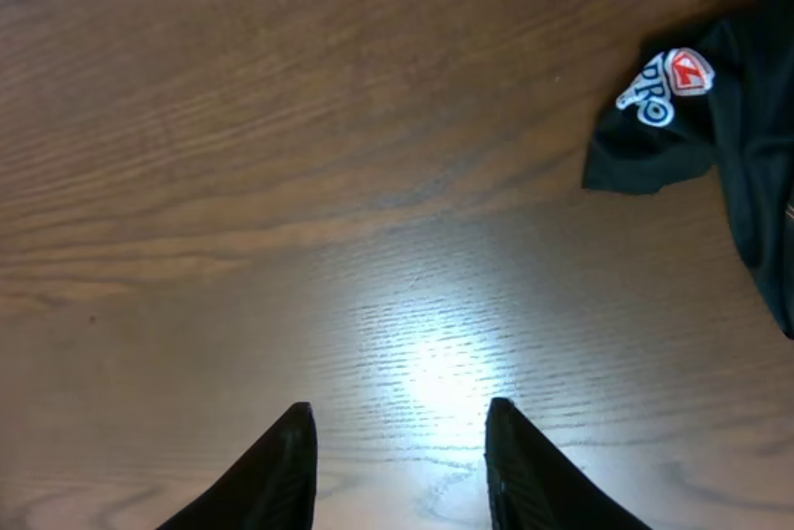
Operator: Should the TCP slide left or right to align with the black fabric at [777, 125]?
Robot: Right.
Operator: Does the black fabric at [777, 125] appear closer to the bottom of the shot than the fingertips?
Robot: Nope.
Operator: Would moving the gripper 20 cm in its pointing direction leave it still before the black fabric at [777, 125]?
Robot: Nope.
